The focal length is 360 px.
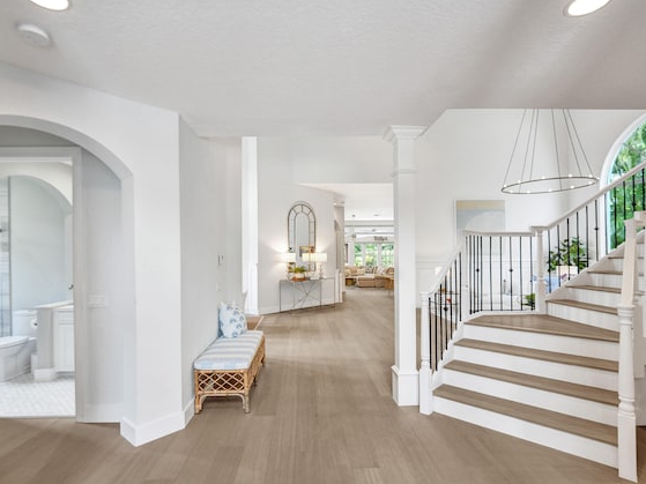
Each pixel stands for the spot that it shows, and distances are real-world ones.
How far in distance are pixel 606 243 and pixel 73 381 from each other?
9.61 m

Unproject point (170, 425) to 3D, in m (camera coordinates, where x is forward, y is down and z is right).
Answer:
(2.78, 1.43, -1.19)

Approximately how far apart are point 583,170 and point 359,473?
8.63 meters

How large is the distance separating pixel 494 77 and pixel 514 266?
685cm

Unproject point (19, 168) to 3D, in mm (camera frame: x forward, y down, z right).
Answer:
(3985, -841, -3463)

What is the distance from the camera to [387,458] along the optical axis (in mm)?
2485

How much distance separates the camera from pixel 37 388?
368 cm

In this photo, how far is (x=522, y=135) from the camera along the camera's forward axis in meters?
8.48

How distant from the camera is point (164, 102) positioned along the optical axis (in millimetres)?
2674

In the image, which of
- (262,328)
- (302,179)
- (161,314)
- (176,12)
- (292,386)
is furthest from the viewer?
(302,179)

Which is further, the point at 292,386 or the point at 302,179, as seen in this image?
the point at 302,179

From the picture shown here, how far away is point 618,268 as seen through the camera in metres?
3.91

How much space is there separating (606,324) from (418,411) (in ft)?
6.02

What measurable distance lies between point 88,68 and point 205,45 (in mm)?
826

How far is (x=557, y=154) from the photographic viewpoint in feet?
27.9

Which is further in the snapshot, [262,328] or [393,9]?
[262,328]

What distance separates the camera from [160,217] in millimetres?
2758

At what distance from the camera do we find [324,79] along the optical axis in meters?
2.41

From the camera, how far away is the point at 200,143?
3469mm

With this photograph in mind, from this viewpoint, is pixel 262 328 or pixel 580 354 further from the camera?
pixel 262 328

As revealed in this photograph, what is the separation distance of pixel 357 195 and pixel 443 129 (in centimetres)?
267

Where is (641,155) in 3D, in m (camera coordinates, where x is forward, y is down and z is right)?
(7.12, -1.64, 6.02)

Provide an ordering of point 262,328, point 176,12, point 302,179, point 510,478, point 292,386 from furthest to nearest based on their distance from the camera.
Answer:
point 302,179
point 262,328
point 292,386
point 510,478
point 176,12
